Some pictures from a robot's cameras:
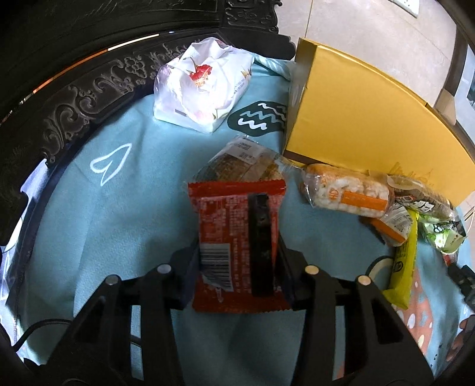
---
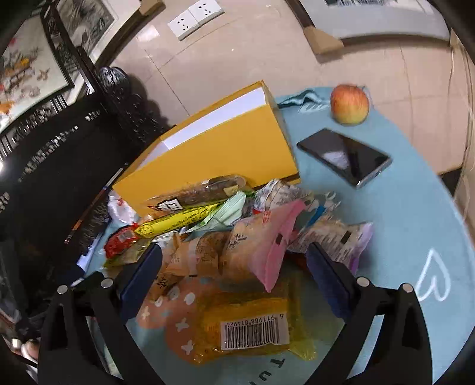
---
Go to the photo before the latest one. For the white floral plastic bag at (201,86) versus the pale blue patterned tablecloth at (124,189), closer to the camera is the pale blue patterned tablecloth.
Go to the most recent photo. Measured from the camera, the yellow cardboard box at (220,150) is 220mm away.
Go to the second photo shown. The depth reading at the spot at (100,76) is 430mm.
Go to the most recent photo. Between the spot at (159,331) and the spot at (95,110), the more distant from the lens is the spot at (95,110).
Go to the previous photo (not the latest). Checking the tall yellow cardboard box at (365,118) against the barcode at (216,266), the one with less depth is the barcode.
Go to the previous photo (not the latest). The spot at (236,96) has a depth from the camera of 222mm.
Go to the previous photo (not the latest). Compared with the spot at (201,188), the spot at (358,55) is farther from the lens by 211mm.
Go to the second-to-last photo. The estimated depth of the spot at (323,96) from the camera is 116mm.
